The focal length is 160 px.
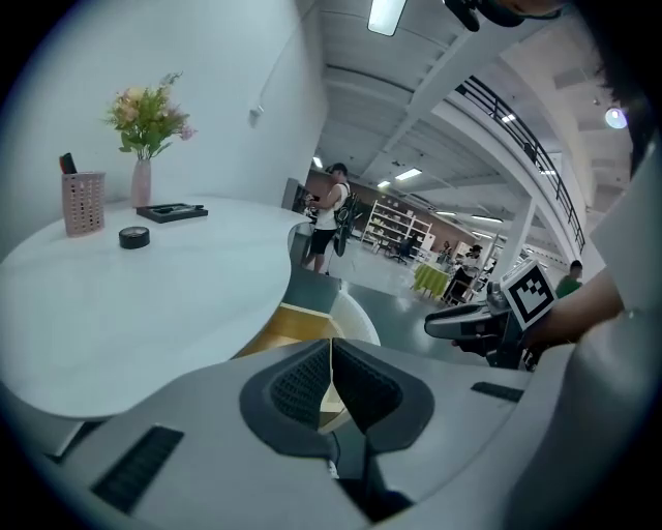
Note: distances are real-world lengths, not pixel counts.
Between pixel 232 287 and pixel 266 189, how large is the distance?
1.45 meters

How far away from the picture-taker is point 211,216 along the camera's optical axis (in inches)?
14.94

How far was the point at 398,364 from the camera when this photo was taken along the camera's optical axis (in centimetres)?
6.7

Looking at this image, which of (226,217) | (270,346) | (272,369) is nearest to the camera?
(272,369)

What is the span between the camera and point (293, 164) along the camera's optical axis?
5.746ft

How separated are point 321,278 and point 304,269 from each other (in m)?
0.28

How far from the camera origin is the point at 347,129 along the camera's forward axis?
9.511 feet

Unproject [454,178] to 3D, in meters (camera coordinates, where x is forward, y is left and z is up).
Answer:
(3.052, -3.114, 2.037)

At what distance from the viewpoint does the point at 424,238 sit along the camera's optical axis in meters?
4.49

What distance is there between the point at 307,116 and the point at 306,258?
1987mm

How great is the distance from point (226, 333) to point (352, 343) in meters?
0.10

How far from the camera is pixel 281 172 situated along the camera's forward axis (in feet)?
5.03

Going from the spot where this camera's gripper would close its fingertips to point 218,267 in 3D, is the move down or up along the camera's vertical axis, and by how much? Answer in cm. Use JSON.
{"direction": "up", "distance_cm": 4.3}

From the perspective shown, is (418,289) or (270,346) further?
(418,289)

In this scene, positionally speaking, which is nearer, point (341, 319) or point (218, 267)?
point (218, 267)

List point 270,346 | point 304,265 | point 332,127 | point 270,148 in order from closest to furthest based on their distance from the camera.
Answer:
1. point 270,346
2. point 270,148
3. point 304,265
4. point 332,127

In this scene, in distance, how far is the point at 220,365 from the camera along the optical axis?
61 millimetres

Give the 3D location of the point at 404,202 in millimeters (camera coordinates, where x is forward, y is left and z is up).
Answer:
(4546, -2373, 1827)

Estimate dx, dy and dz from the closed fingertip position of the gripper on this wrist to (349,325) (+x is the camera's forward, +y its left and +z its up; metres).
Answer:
(0.211, -0.032, -0.089)

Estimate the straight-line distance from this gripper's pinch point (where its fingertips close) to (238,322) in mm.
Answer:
91

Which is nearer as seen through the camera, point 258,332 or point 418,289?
point 258,332

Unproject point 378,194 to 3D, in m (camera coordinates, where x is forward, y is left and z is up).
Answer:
(4.632, -1.510, 2.081)

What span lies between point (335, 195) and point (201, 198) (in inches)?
61.27

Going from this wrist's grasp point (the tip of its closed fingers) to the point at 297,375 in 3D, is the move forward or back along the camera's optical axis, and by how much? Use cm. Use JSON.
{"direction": "back", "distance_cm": 3.9}

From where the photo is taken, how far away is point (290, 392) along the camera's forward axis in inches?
2.50

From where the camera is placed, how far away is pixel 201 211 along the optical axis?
0.34 meters

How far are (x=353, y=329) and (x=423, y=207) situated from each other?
5.35 metres
